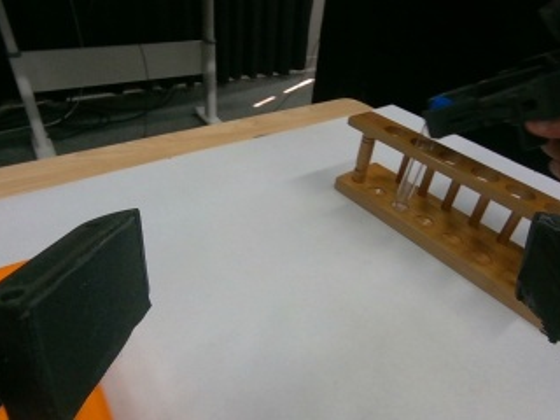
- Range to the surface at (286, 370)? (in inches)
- It's about 9.6in away.
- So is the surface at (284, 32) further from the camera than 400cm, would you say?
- No
